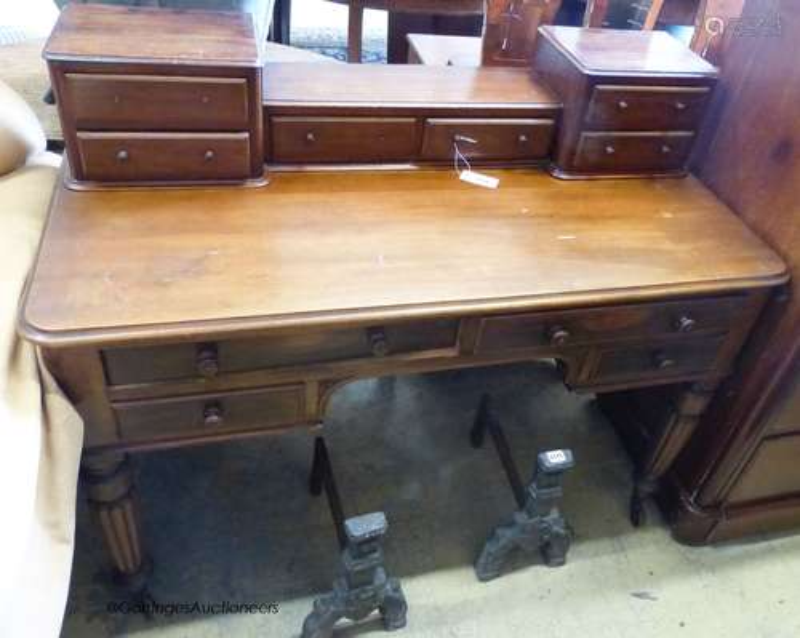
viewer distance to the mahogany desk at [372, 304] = 1.61 metres
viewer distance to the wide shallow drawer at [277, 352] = 1.64 metres
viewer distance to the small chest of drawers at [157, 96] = 1.74 metres
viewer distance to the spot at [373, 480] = 2.33 metres
